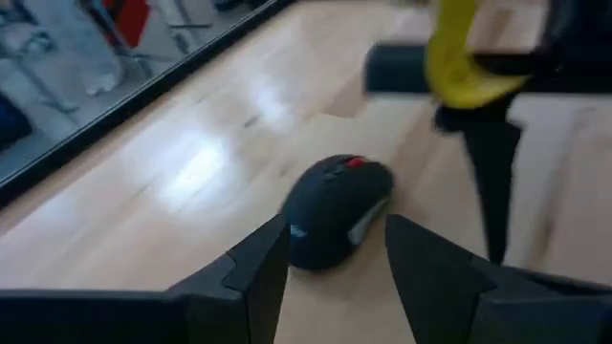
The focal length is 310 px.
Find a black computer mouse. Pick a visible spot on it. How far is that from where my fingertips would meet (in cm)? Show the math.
Where the fingertips would meet: pixel (337, 228), depth ≈ 11.0 cm
Black computer mouse: pixel (338, 196), depth ≈ 20.6 cm
Forward = object depth − fingertip depth = 20.6 − 11.0 = 9.6 cm
Right of the fingertips ≈ 1.0 cm
Down from the fingertips ≈ -0.5 cm
Distance = √(forward² + right² + down²) = √(9.6² + 1.0² + (-0.5)²) = 9.7 cm
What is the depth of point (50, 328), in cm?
3.6
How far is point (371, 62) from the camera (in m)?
0.12
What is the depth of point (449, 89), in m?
0.11
